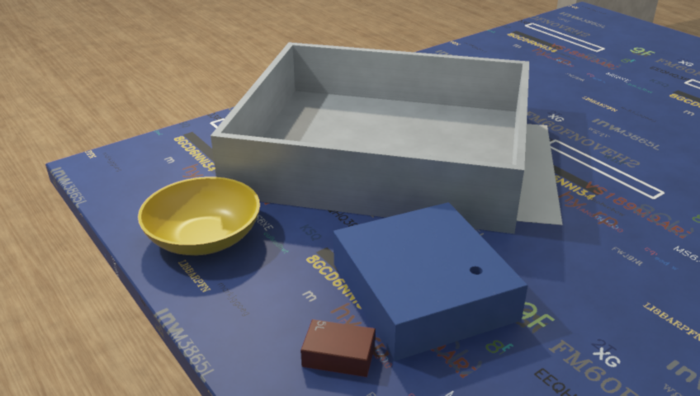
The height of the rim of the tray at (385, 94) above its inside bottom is 7 cm.
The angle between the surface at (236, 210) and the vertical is 51°.
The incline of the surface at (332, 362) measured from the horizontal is 90°.
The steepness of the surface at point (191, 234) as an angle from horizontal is 0°.
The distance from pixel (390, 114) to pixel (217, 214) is 32 cm.
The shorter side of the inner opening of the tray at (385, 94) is 28 cm.
